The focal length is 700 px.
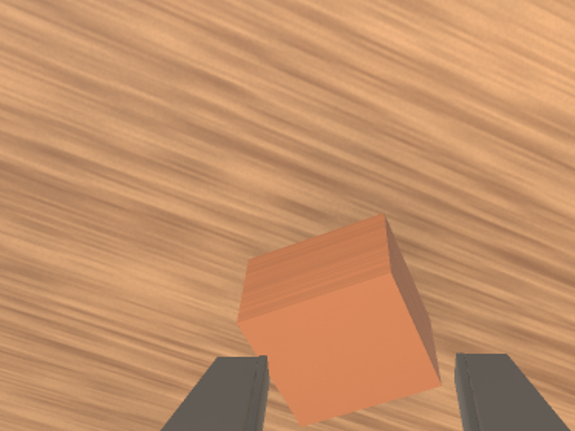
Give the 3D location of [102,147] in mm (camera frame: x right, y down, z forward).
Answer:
(-42, -15, 163)

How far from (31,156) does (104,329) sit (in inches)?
2.04

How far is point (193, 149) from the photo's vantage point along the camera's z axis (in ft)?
0.529

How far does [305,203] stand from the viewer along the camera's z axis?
167 mm

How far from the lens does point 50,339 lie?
19.3 cm

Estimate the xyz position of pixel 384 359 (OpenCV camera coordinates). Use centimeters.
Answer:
(2.2, 3.3, 15.8)

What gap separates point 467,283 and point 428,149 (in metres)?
0.040

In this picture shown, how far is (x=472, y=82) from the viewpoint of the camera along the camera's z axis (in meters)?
0.149

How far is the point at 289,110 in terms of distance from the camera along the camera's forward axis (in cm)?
15.5

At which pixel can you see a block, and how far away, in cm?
(339, 322), 15.3 cm

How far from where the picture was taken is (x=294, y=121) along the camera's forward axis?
0.512ft

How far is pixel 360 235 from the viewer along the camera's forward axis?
163 mm

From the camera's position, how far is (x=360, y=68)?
0.488ft
